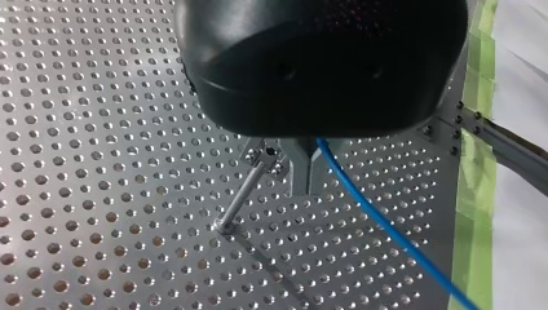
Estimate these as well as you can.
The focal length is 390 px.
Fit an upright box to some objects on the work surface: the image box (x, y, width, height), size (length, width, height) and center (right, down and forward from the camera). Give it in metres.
- silver metal rod: [215, 161, 51, 73]; [0.013, 0.008, 0.107]; [-0.027, 0.036, 0.293] m

